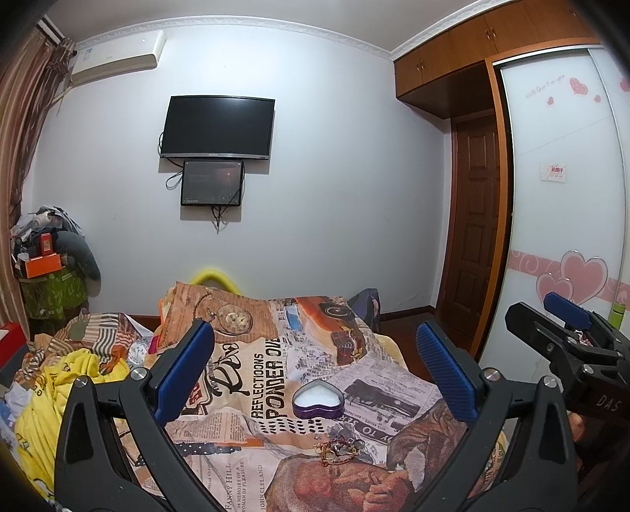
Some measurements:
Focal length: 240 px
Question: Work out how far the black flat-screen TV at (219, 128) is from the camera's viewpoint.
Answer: 129.8 centimeters

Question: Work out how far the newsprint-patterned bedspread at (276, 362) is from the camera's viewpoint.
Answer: 54.6 centimeters

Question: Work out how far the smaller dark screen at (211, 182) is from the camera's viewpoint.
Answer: 134.9 centimeters

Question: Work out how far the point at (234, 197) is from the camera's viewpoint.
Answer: 141.9 centimeters

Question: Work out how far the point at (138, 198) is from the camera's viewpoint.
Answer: 124.9 centimeters

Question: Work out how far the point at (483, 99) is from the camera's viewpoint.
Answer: 129.4 centimeters

